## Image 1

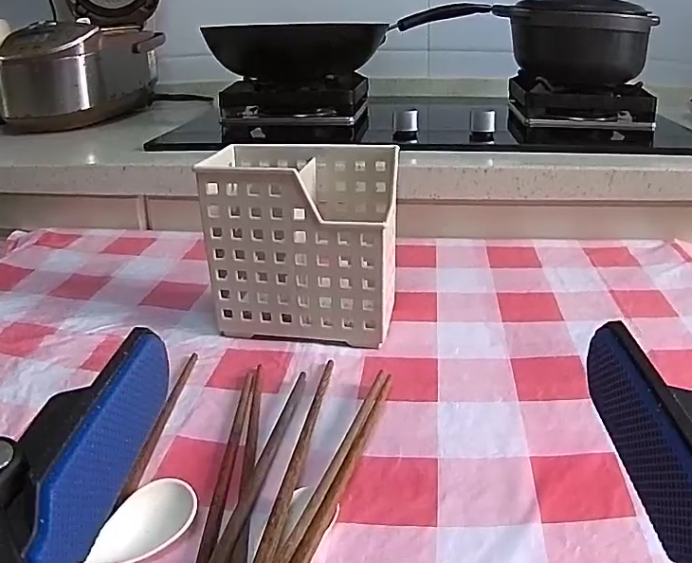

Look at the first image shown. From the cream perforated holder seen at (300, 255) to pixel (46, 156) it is 51 cm.
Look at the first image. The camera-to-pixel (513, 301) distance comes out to 53 cm.
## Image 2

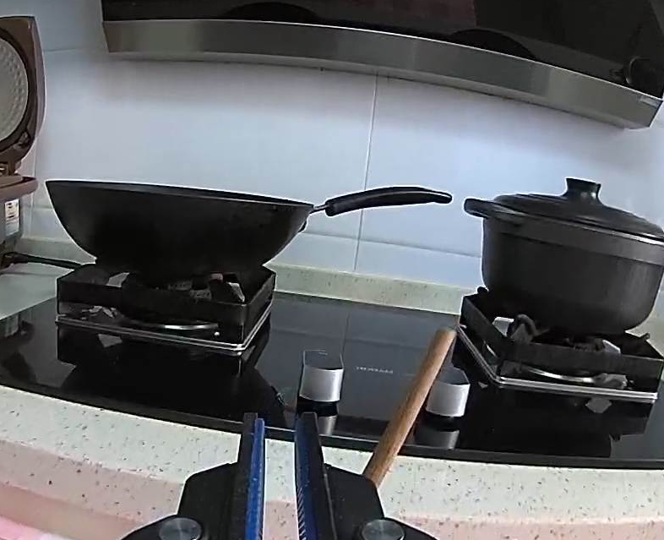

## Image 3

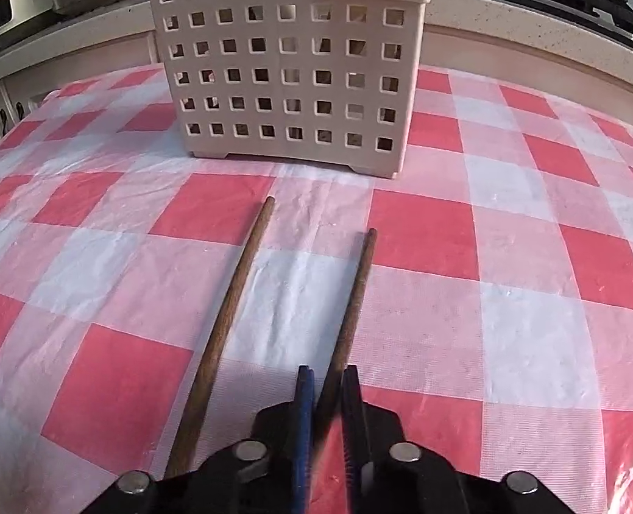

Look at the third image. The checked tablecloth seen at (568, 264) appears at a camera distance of 17 cm.
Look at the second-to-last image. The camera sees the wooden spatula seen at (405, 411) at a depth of 16 cm.
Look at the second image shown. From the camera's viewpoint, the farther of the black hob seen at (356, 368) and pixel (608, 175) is pixel (608, 175).
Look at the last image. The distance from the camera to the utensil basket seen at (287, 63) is 17 cm.
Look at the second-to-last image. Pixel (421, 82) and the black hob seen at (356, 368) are 52 cm apart.
